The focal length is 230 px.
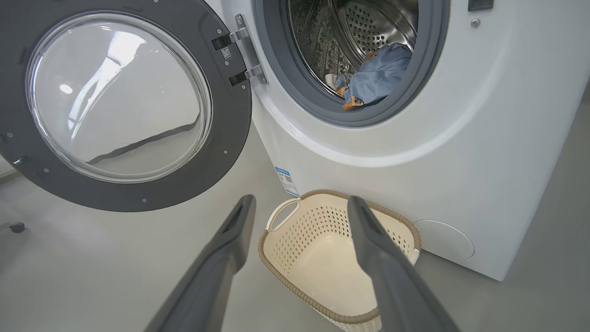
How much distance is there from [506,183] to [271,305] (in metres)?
0.480

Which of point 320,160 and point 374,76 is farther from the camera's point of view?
point 320,160

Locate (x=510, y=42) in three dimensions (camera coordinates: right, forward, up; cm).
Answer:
(20.3, 20.6, 11.6)

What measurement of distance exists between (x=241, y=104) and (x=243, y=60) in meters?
0.090

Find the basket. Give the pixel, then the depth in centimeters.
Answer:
(299,231), 56.9 centimeters

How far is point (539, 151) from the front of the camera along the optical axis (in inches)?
9.26

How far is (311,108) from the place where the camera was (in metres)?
0.473

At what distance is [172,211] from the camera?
0.909 m

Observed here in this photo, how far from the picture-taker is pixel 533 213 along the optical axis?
278 millimetres

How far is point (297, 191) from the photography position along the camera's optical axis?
715 millimetres

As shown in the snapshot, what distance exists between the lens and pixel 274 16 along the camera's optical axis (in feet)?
1.394

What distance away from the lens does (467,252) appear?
39.2cm

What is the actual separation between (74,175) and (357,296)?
0.592 meters

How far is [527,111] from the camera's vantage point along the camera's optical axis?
0.223 metres

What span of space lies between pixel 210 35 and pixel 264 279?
546mm

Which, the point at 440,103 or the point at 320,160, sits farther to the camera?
the point at 320,160

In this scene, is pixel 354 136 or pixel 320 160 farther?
pixel 320 160

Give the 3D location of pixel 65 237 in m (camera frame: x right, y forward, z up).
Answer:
(-1.007, 0.966, -0.312)

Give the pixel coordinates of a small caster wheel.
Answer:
[16, 227]
